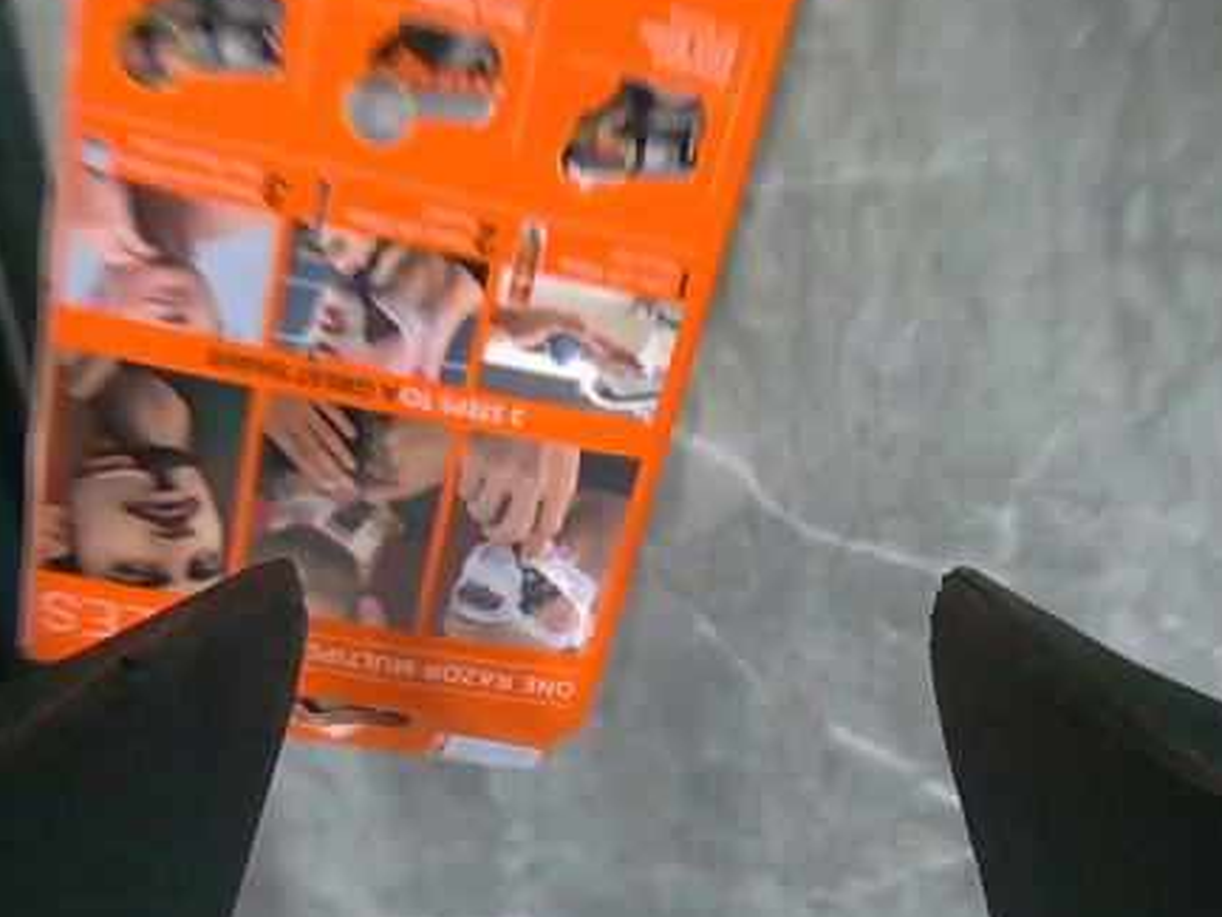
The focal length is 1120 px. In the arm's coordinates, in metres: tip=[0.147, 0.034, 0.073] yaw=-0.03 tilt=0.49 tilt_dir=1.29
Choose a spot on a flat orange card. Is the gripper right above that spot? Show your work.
Flat orange card: pixel (431, 202)
Going straight down, the gripper lands at: (583, 462)
Offset right in the picture ≈ -0.021 m
Offset up in the picture ≈ 0.044 m
Picture right, in the arm's axes = (cos(yaw), sin(yaw)) = (cos(-0.03), sin(-0.03)) = (1.000, -0.030)
Picture up, in the arm's axes = (-sin(yaw), cos(yaw)) = (0.030, 1.000)
Move = offset right × picture right + offset up × picture up = -0.021 × (1.000, -0.030) + 0.044 × (0.030, 1.000) = (-0.020, 0.045) m
Target = tip + move = (0.147, 0.034) + (-0.020, 0.045) = (0.127, 0.079) m
Length of the move = √((-0.020)² + 0.045²) = 0.049 m
Lined up (within 0.02 m)? 0.049 ≥ 0.02, so no
